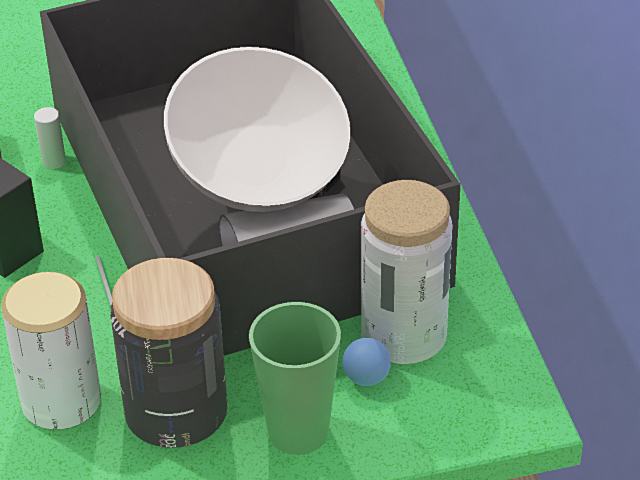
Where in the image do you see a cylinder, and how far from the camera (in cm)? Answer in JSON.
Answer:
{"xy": [50, 138], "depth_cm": 159.5}

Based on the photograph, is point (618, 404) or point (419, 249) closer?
point (419, 249)

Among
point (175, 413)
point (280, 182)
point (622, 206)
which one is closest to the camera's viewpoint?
point (175, 413)

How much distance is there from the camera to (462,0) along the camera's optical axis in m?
2.435

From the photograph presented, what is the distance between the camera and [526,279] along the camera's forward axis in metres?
2.365

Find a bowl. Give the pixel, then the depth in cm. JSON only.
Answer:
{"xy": [256, 128], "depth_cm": 153.0}

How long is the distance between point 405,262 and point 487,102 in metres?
1.094

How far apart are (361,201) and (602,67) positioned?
0.470m

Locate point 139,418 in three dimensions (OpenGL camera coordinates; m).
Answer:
(-0.143, -0.142, -1.345)

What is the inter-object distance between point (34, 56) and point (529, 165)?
0.769 m

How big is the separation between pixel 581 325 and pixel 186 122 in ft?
2.701

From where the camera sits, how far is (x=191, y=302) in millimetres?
1287

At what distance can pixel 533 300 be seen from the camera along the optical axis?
2.349 m

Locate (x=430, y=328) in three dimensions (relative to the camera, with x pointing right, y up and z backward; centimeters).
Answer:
(9.1, -7.3, -140.0)

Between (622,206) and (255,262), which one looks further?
(622,206)

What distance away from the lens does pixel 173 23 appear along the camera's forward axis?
166.7 cm

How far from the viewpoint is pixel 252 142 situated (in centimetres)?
152.2

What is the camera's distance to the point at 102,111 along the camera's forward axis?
1.679 m

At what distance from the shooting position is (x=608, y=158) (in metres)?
1.950
